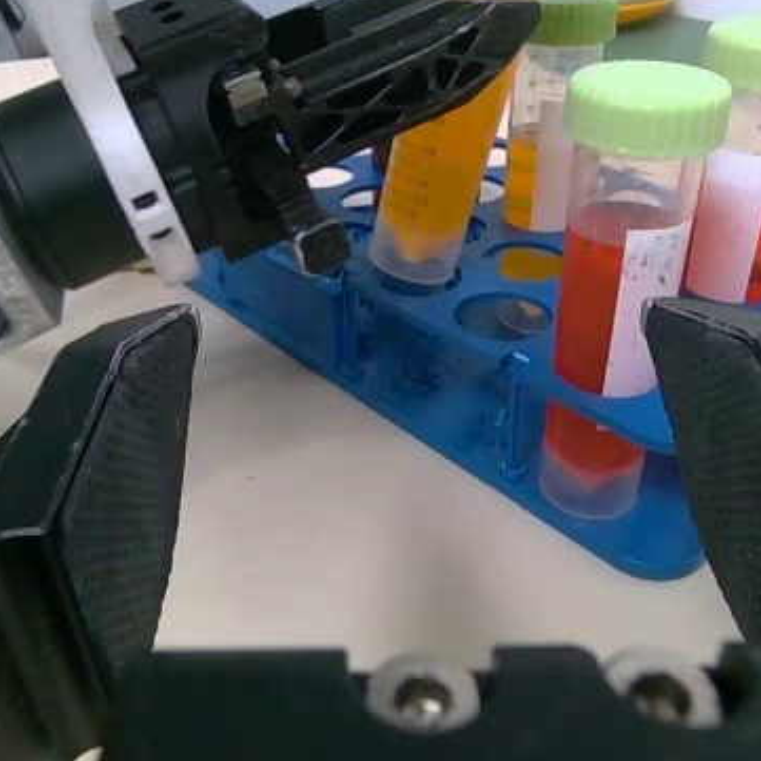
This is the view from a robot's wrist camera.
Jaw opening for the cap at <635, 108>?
~3.1 centimeters.
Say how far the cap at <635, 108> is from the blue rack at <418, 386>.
~11.9 centimeters.
